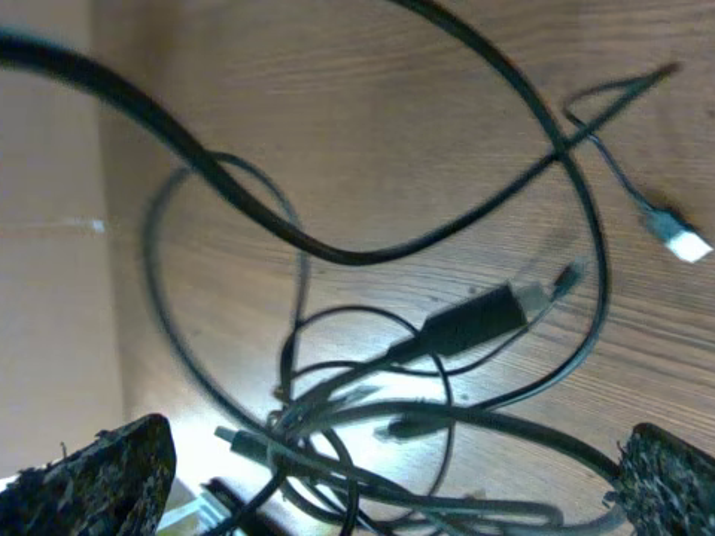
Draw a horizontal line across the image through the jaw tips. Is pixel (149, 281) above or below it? above
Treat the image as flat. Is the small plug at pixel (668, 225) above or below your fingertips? above
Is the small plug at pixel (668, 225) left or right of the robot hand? right
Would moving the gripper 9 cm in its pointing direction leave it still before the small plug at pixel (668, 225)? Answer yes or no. yes
